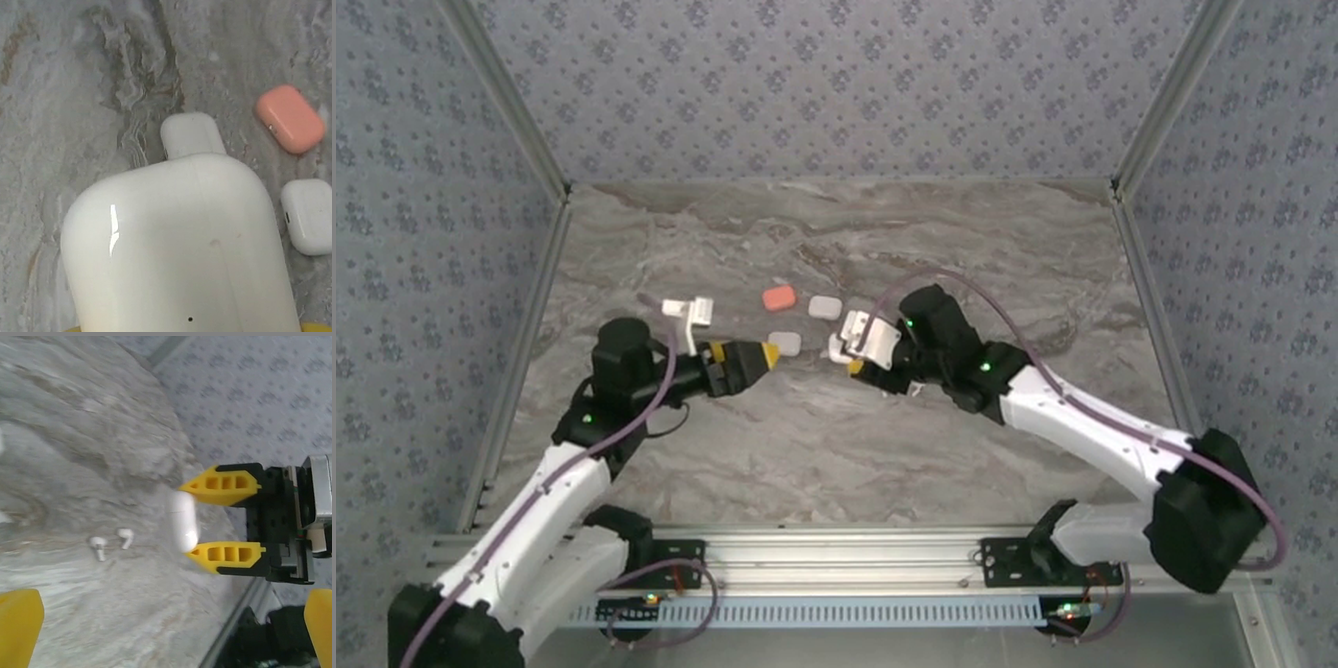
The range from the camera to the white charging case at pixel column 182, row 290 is 74 mm.
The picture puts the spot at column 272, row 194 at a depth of 316 mm.
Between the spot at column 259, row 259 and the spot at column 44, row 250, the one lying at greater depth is the spot at column 44, row 250.
